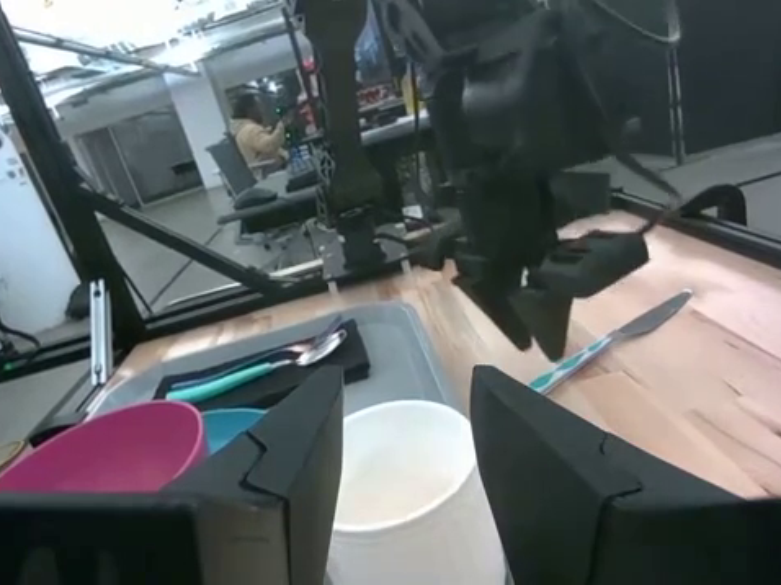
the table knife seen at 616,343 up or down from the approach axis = down
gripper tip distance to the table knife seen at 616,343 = 394 mm
